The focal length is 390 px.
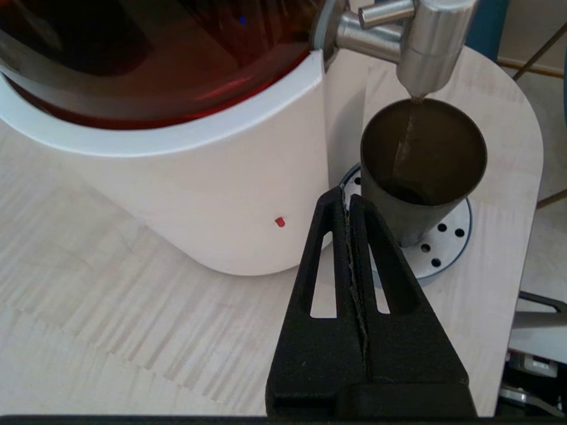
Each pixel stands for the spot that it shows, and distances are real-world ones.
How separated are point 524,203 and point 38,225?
20.48 inches

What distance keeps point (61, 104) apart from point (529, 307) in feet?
3.411

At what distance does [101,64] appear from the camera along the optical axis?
14.4 cm

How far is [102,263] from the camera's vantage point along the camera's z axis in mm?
412

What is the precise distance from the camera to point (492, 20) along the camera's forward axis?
0.873 meters

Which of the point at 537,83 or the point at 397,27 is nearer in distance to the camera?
the point at 397,27

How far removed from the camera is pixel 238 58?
15.5 centimetres

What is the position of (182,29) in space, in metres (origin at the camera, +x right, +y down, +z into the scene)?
(-0.035, -0.064, 0.137)

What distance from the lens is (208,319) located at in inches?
14.67

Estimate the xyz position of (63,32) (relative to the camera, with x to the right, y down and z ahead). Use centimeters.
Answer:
(-7.3, -6.0, 13.3)

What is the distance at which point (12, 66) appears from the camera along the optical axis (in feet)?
0.510

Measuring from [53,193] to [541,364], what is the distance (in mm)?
925

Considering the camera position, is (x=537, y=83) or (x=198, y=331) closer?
(x=198, y=331)

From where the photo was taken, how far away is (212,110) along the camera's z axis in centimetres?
16.6

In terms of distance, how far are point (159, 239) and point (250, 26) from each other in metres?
0.307

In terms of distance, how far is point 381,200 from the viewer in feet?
0.745

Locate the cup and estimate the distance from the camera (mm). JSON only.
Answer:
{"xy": [422, 159], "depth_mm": 283}
